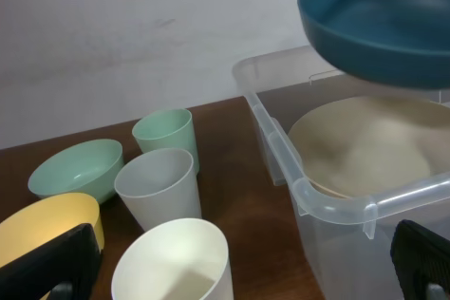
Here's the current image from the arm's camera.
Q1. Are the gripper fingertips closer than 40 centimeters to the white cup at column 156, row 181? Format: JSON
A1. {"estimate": true}

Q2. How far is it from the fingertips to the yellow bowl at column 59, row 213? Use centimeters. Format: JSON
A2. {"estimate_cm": 33}

